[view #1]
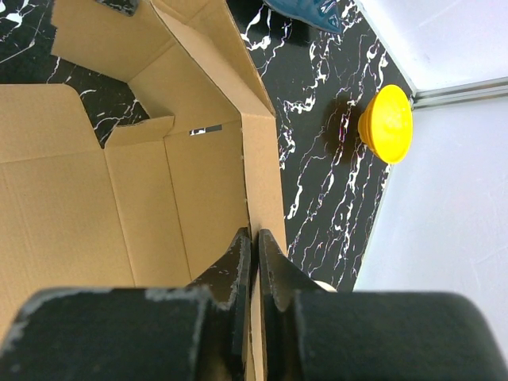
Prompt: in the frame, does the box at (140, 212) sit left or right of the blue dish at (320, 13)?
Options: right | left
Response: left

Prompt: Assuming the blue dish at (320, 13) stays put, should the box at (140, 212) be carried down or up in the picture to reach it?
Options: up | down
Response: up

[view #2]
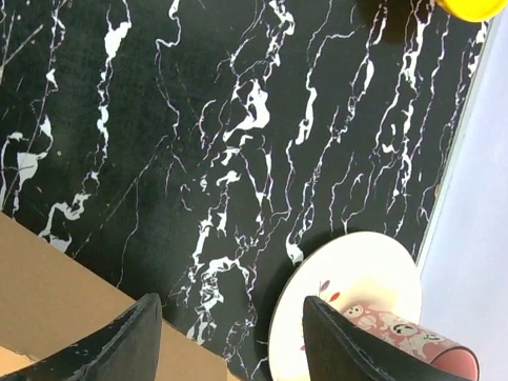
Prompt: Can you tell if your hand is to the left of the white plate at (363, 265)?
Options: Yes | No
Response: Yes

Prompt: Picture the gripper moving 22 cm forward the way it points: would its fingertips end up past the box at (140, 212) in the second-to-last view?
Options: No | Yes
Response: Yes

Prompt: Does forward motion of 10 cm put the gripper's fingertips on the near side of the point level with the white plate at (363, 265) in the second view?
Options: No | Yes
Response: Yes

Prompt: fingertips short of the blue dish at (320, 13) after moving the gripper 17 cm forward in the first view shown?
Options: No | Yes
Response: Yes

